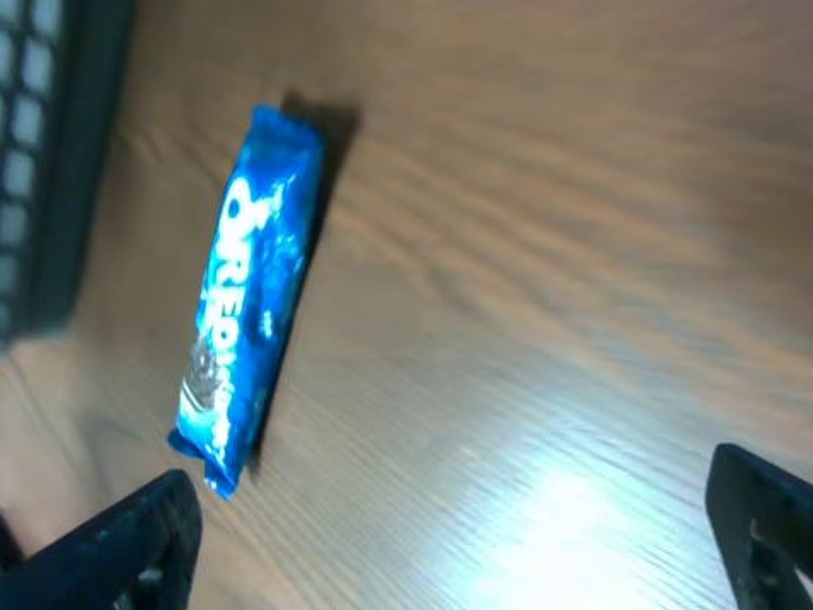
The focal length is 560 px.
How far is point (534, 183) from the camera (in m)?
0.211
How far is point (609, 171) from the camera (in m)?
0.194
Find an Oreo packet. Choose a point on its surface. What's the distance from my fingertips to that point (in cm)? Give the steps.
Where the fingertips would meet: pixel (435, 507), depth ≈ 9.5 cm
Oreo packet: pixel (258, 263), depth ≈ 26.5 cm
Ahead = object depth - fingertip depth = 26.5 - 9.5 = 17.0 cm
Right of the fingertips ≈ -8.5 cm
Down from the fingertips ≈ -5.5 cm
Distance = sqrt(ahead^2 + right^2 + down^2) = sqrt(17.0^2 + (-8.5)^2 + (-5.5)^2) = 19.8 cm
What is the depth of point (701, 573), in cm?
17.6
